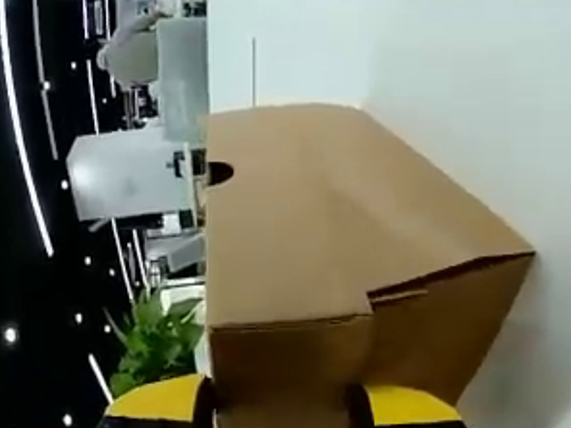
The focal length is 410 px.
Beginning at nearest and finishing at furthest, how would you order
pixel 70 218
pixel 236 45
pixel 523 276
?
pixel 523 276 < pixel 236 45 < pixel 70 218

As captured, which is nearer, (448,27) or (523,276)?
(523,276)

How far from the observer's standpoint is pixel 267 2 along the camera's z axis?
1.392 ft

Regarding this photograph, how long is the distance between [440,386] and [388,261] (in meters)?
0.075

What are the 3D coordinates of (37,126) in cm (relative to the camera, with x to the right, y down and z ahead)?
(-326.2, -114.8, 455.8)

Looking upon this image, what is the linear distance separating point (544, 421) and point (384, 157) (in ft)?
0.446

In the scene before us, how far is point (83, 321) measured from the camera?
4.901m

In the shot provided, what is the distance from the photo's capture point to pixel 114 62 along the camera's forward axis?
250.9 centimetres

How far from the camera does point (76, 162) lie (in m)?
5.471

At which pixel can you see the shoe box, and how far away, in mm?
(332, 241), 122 mm

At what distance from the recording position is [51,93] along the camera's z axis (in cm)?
499.7

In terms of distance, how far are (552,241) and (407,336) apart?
0.062 m

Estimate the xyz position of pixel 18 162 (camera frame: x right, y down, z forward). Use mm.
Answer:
(-2850, -533, 3647)

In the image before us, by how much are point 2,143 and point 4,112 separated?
1.140ft

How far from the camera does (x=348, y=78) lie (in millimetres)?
262

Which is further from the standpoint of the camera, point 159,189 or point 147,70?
point 159,189

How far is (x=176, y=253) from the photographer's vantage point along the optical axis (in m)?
2.851

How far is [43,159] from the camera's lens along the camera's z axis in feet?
15.409
